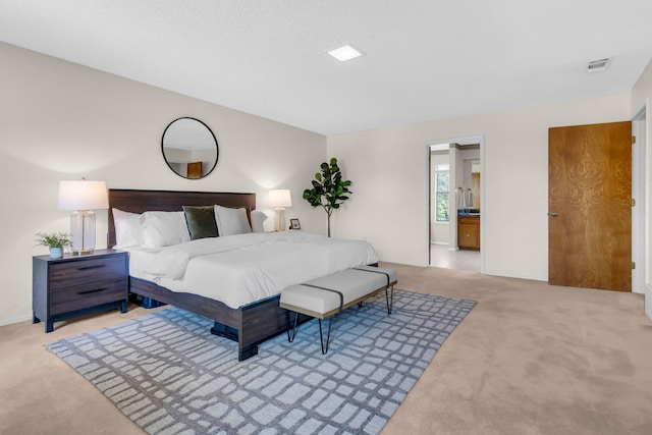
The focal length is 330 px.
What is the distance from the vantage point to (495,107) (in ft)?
15.7

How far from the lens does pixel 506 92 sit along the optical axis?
415 cm

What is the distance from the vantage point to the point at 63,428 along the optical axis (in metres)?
1.63

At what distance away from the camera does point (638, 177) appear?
3979 millimetres

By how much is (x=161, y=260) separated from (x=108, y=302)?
82 cm

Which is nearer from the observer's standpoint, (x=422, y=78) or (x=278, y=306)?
(x=278, y=306)

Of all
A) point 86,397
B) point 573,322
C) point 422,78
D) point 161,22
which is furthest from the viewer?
point 422,78

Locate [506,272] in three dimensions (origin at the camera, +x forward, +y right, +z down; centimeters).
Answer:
(497, 272, 83)

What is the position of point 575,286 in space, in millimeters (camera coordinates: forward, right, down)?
(4324, 3264, 908)

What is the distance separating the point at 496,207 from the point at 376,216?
6.85 ft

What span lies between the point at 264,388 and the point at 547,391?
1.67 m

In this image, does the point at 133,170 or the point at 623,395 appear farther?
the point at 133,170

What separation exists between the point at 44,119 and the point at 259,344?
2.96 m

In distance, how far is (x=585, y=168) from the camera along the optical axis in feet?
14.0

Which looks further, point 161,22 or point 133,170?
point 133,170

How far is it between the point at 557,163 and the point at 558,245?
1092 mm

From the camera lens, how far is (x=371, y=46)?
2.92 meters

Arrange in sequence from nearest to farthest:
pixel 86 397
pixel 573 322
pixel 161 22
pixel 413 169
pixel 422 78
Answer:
pixel 86 397
pixel 161 22
pixel 573 322
pixel 422 78
pixel 413 169

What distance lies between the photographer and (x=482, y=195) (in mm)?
5137

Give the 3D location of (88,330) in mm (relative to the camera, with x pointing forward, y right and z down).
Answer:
(2881, -2077, 987)

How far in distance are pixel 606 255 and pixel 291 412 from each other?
4.46 m

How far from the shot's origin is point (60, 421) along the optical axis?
1688 mm

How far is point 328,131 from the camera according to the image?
6547mm
